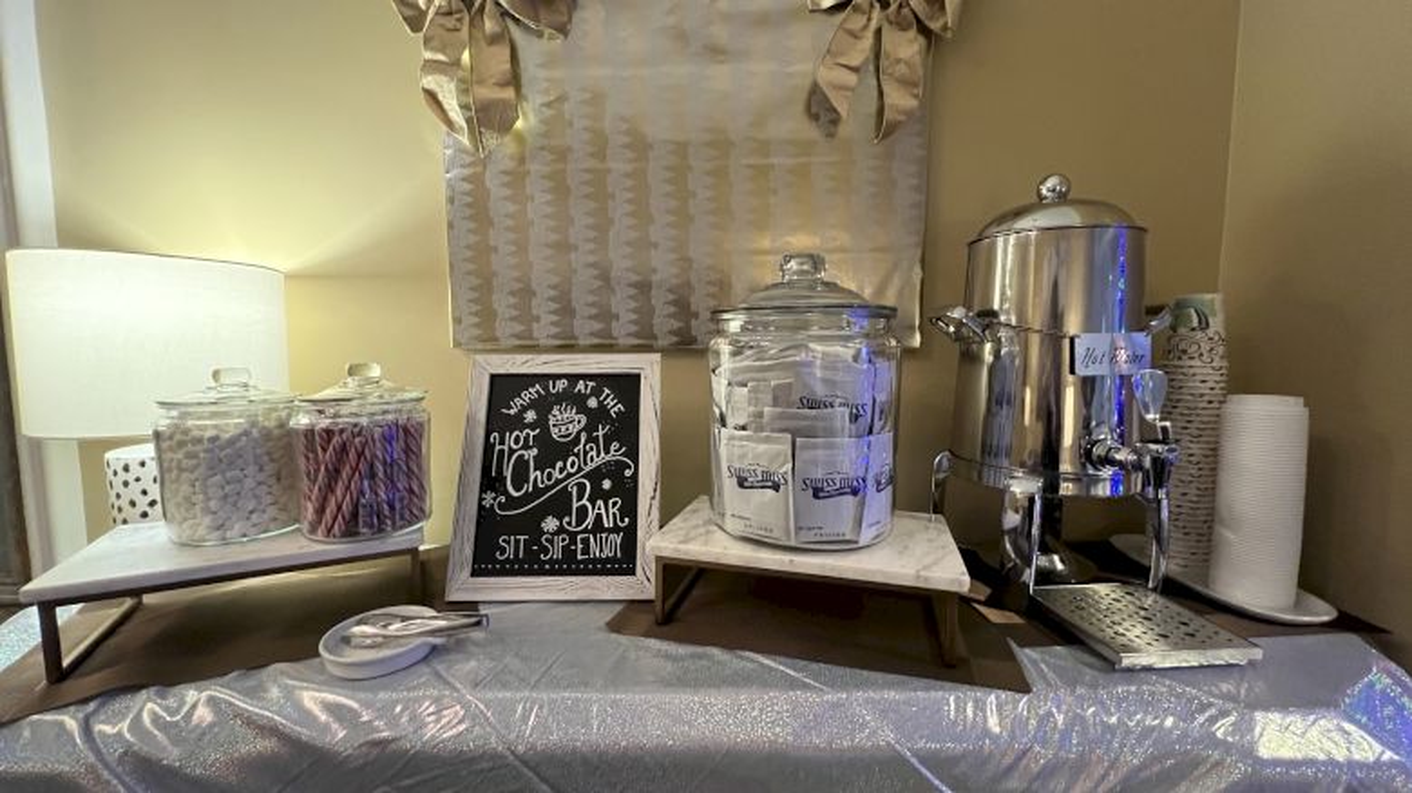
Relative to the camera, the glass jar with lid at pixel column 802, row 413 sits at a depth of 77.1 centimetres.
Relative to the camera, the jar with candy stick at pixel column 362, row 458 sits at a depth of 84.3 centimetres.
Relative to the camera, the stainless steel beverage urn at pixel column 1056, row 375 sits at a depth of 85.3 centimetres.
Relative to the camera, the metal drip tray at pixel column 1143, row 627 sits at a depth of 79.2 centimetres.
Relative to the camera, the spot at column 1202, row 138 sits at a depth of 110.6 centimetres.
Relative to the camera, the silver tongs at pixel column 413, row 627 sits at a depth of 78.3 centimetres.
